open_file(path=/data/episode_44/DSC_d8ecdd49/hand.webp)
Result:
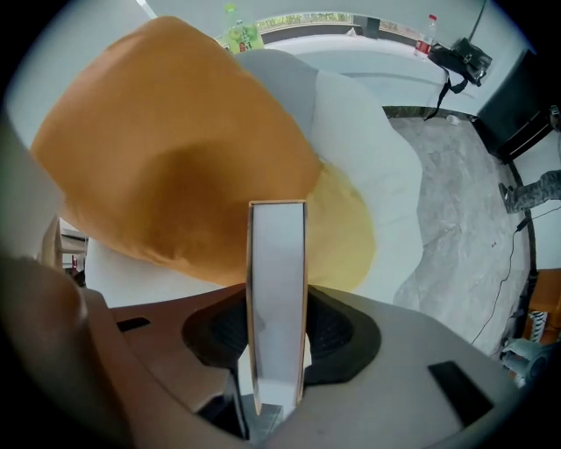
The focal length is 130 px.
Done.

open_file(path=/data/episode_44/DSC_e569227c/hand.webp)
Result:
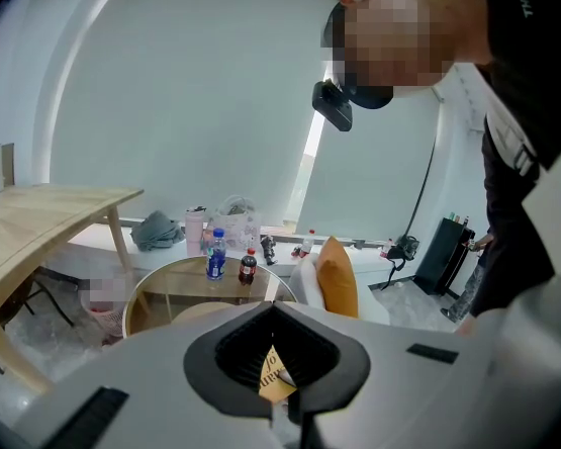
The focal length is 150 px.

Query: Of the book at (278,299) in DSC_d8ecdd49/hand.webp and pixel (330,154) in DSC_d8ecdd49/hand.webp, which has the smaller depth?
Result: The book at (278,299) in DSC_d8ecdd49/hand.webp is closest.
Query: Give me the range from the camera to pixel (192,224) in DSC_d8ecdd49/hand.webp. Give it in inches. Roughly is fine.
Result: Its depth is about 6 inches.
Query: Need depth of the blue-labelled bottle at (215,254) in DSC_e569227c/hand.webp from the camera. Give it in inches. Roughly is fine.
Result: Close to 20 inches.
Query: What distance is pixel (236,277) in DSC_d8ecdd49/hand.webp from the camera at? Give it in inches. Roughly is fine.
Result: Around 9 inches.
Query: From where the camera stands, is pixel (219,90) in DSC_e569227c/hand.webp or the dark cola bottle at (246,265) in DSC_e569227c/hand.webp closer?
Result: It's the dark cola bottle at (246,265) in DSC_e569227c/hand.webp.
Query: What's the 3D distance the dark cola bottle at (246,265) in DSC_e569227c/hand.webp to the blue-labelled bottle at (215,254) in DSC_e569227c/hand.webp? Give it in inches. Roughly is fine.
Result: About 5 inches, straight-line.
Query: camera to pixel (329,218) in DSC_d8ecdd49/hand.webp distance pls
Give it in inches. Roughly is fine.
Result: It's 11 inches away.
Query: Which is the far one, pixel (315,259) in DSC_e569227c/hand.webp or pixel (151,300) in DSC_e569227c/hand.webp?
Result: Looks like pixel (315,259) in DSC_e569227c/hand.webp.
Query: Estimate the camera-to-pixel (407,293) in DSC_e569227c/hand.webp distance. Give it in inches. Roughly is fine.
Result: I'd say 59 inches.
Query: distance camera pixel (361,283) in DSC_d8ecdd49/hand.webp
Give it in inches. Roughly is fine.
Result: Roughly 11 inches from the viewpoint.
